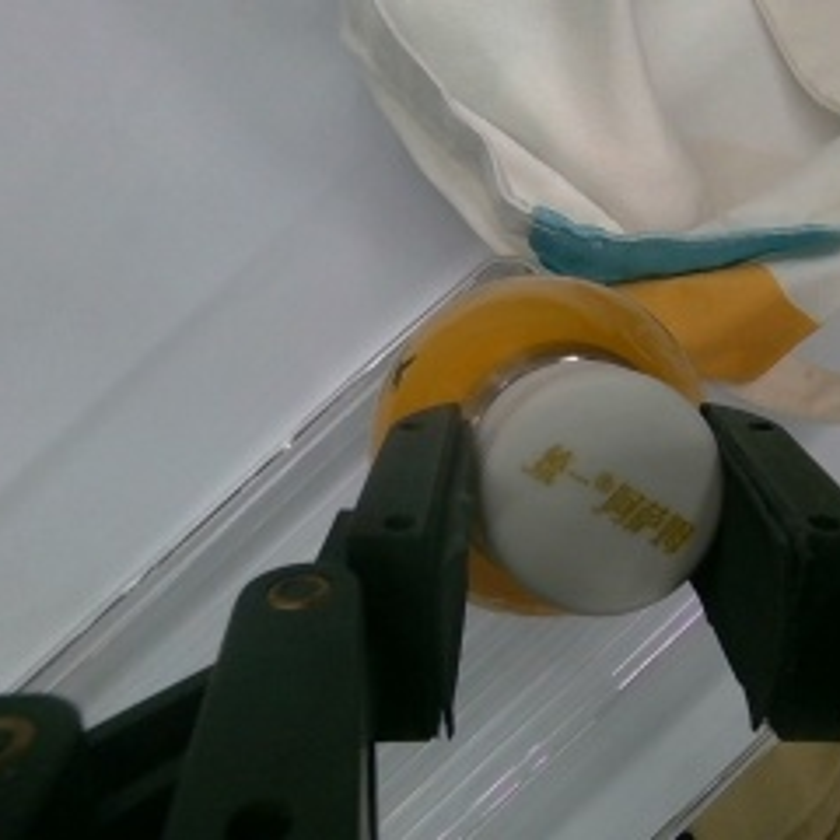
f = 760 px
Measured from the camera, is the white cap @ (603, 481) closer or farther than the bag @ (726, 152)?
closer

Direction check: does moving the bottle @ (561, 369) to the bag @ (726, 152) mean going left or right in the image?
right

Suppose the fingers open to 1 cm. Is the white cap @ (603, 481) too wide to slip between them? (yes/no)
yes

